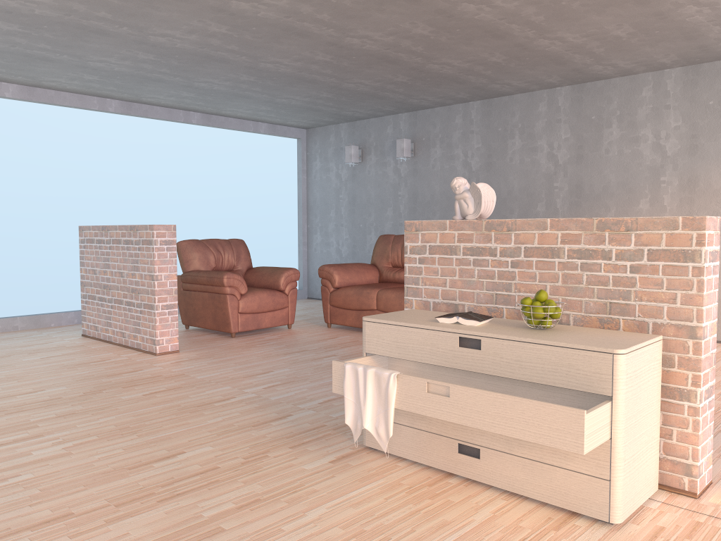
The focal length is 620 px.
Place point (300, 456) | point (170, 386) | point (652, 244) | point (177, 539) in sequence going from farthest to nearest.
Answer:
point (170, 386) > point (300, 456) > point (652, 244) > point (177, 539)

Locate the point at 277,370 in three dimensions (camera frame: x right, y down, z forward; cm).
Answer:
(-60, 72, 449)

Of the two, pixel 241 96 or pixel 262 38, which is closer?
pixel 262 38

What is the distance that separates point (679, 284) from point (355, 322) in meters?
4.04

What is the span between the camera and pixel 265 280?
641cm

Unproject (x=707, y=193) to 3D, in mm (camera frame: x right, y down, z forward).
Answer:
(3084, -684, 5542)

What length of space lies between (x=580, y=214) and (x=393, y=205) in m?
2.48

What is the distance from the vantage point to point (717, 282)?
7.94 feet

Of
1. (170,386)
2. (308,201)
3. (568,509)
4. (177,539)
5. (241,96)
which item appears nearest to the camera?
(177,539)

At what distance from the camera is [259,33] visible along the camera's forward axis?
4643 mm

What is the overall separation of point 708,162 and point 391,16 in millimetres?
3225

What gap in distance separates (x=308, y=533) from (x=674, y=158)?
511 centimetres

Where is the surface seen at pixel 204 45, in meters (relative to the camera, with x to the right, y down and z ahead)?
(-1.23, -1.78, 4.94)

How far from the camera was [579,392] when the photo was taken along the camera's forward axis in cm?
231

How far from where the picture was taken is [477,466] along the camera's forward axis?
8.08ft

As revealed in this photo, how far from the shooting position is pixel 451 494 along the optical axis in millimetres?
2384

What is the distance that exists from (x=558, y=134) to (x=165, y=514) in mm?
5538

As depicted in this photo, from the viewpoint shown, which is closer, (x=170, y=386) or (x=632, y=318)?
(x=632, y=318)

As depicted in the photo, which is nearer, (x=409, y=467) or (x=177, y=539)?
(x=177, y=539)

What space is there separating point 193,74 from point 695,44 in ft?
14.2

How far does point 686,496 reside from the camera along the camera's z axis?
2.36 meters

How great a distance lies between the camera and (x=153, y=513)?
2231 millimetres

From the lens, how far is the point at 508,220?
2823 mm
